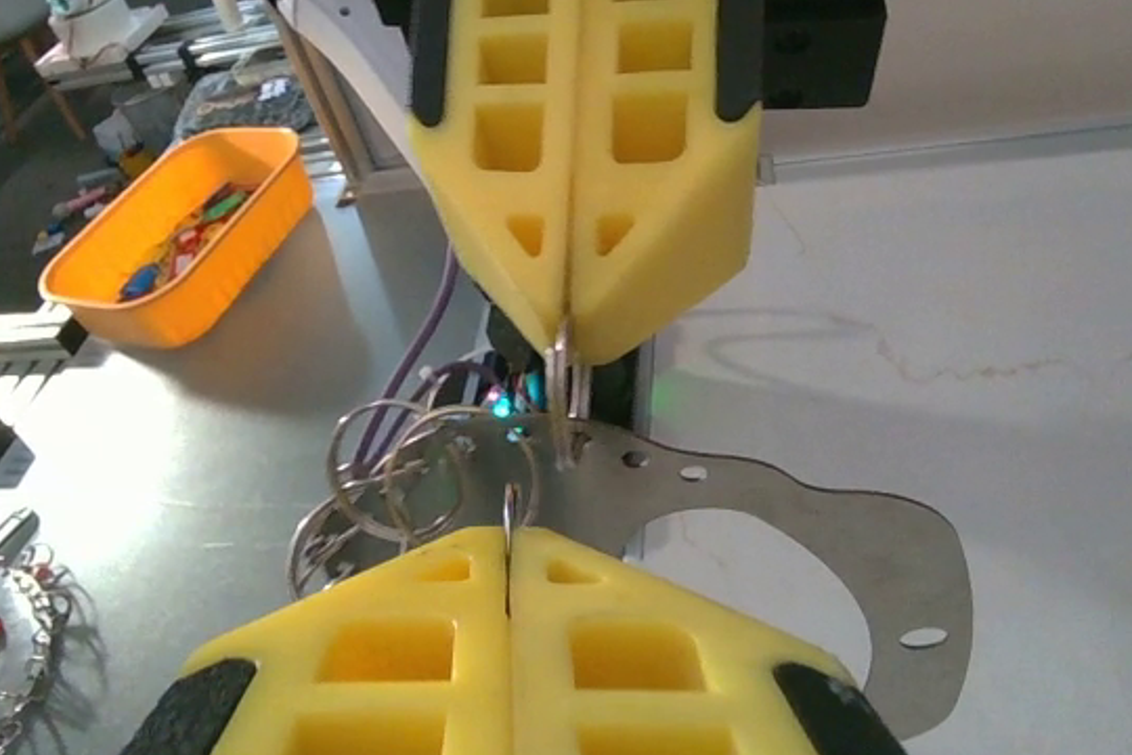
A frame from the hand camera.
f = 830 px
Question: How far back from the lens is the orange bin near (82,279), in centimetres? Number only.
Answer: 72.0

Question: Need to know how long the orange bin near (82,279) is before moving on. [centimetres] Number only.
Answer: 24.7

